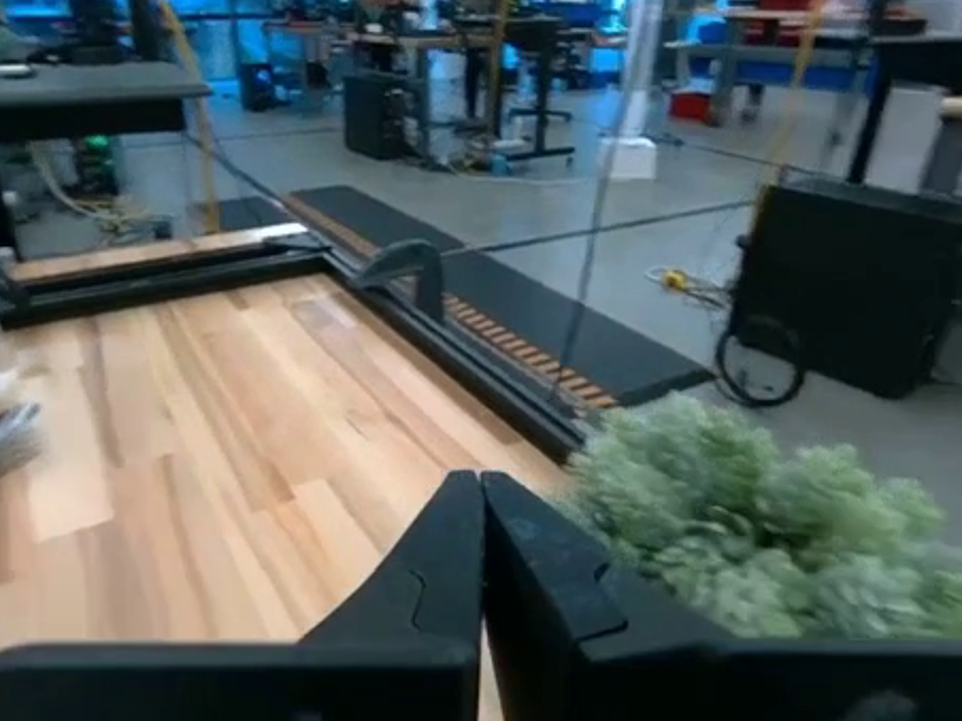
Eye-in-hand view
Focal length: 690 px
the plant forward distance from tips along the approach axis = 2.9 inches
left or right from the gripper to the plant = Right
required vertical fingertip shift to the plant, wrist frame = Down 2.3 inches
